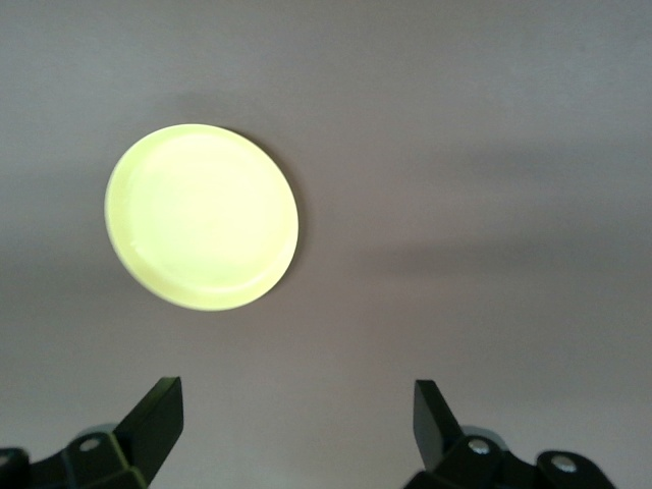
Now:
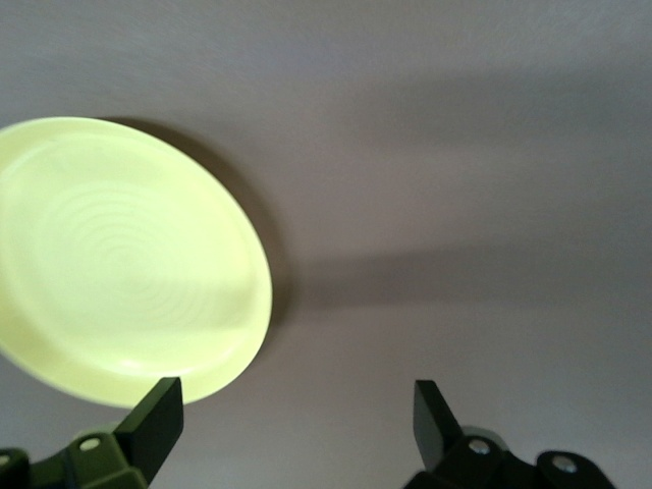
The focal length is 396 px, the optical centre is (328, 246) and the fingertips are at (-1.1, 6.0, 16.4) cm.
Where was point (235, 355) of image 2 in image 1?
[265, 278]
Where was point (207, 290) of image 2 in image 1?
[254, 235]
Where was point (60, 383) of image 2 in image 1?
[151, 286]
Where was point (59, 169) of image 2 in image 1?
[180, 154]
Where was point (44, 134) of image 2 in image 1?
[175, 134]
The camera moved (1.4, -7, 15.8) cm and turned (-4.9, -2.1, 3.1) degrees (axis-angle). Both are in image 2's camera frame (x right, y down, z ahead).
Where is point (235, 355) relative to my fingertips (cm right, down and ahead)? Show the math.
Match in image 1: (265, 278)
Lens distortion: small
With the camera's turn undone = (265, 278) rotated by (4.9, 2.1, -3.1) degrees = (281, 247)
Parallax in y = 247 - 355 = -108 px
Pixels from centre = 247 - 246 = 1 px
Depth = (focal length * move down - pixels from centre * move ahead) / parallax = (396 * (-7) - 1 * 15.8) / (-108) = (-2772 - 15.8) / (-108) = -2787.8 / (-108) = 25.8 cm
Right of the camera = (x - centre x) * depth / focal length = (235 - 328) * 25.8 / 396 = -6.1 cm
Down from the camera = (y - centre y) * depth / focal length = (355 - 246) * 25.8 / 396 = 7.1 cm
From the fingertips = (right, down, depth) - fingertips = (-6.1, 7.1, 25.8) - (-1.1, 6.0, 16.4) = (-5.0, 1.1, 9.4) cm
Would the fingertips close on that exact spot? no
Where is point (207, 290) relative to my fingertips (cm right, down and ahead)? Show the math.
Match in image 1: (254, 235)
Lens distortion: small
With the camera's turn undone = (254, 235) rotated by (4.9, 2.1, -3.1) degrees = (267, 205)
Parallax in y = 205 - 290 = -85 px
Pixels from centre = 205 - 246 = -41 px
Depth = (focal length * move down - pixels from centre * move ahead) / parallax = (396 * (-7) - (-41) * 15.8) / (-85) = (-2772 - (-647.8)) / (-85) = -2124.2 / (-85) = 25.0 cm
Right of the camera = (x - centre x) * depth / focal length = (207 - 328) * 25.0 / 396 = -7.6 cm
Down from the camera = (y - centre y) * depth / focal length = (290 - 246) * 25.0 / 396 = 2.8 cm
From the fingertips = (right, down, depth) - fingertips = (-7.6, 2.8, 25.0) - (-1.1, 6.0, 16.4) = (-6.5, -3.2, 8.6) cm
Would the fingertips close on that exact spot? no
